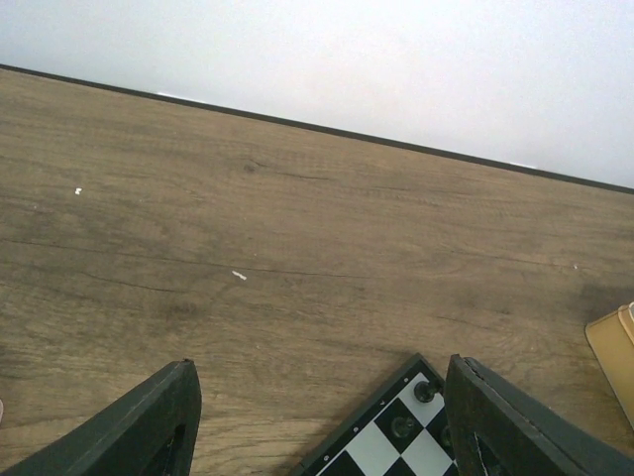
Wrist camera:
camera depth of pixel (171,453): 0.082m
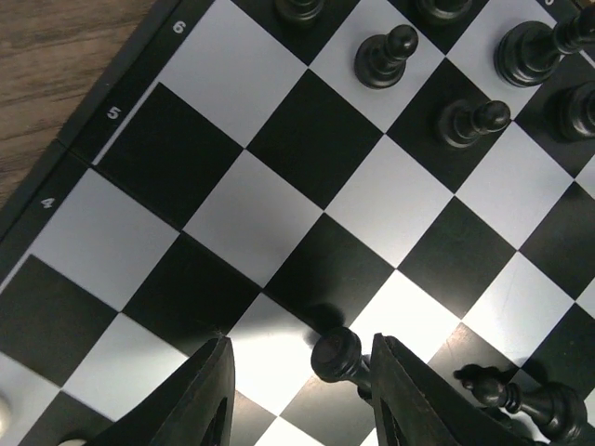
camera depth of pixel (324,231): 0.119m
